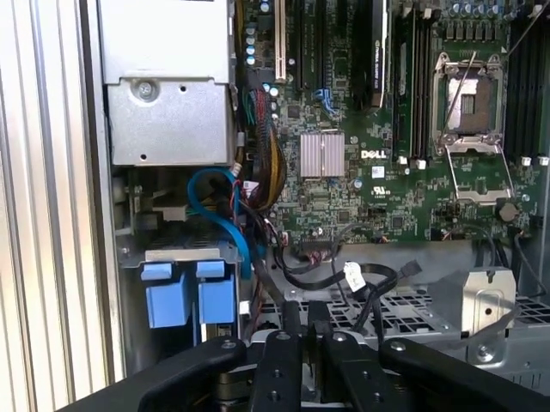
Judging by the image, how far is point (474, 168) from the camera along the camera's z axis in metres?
0.356

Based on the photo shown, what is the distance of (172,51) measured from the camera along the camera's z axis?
17.9 centimetres

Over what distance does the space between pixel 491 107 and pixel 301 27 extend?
0.212 metres

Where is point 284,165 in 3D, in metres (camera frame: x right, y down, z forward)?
(0.007, -0.034, 0.262)

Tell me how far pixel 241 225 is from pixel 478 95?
27.8 centimetres

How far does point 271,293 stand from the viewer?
0.243m

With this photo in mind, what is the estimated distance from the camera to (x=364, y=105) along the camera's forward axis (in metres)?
0.286

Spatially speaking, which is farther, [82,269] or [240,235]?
[82,269]

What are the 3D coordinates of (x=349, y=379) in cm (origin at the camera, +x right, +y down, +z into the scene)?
(1.9, 4.4, 8.8)

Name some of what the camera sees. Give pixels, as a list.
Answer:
- white tag (352,276)

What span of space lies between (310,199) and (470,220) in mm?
177

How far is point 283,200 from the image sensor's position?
1.114 feet

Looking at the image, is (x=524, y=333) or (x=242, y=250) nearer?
(x=242, y=250)

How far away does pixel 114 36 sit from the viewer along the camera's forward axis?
0.573 feet

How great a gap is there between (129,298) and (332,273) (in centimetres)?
21.8

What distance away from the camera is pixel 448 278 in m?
0.306

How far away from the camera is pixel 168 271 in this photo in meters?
0.199

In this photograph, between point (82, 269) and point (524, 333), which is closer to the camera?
point (524, 333)
